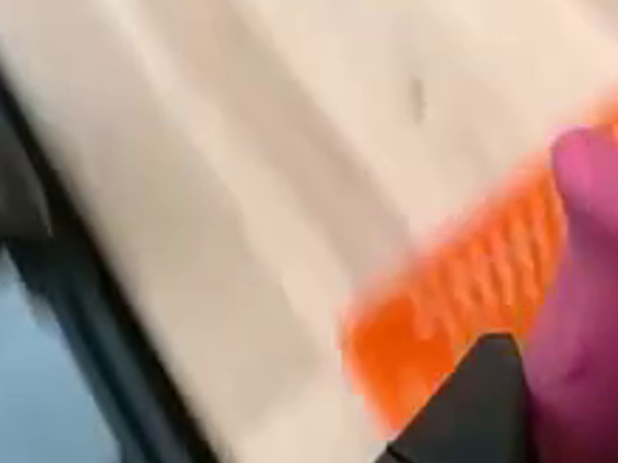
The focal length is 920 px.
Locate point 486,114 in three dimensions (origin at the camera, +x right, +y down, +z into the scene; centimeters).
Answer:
(5.9, -3.9, 29.8)

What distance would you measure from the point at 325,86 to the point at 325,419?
115 mm

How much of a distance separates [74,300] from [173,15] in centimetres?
11.4

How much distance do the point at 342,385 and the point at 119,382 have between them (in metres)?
0.083

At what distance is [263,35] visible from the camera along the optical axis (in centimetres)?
34.8

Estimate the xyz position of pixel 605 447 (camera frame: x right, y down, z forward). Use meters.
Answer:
(0.029, 0.022, 0.088)

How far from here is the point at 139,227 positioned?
1.158 feet

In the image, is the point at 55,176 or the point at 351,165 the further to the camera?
the point at 55,176

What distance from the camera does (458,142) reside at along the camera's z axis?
30.1 cm

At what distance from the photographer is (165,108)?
14.20 inches

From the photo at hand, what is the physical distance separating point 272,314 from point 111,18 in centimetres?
14.5

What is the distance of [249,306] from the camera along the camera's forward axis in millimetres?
323

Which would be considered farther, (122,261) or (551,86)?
(122,261)

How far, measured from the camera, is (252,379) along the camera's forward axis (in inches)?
12.42

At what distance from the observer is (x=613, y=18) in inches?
11.21

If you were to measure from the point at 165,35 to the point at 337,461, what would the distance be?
0.582ft

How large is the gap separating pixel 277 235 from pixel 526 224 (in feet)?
0.370

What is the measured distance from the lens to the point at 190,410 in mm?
327

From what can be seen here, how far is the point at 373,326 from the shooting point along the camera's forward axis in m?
0.229

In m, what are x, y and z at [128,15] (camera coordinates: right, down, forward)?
(-0.068, -0.085, 0.380)
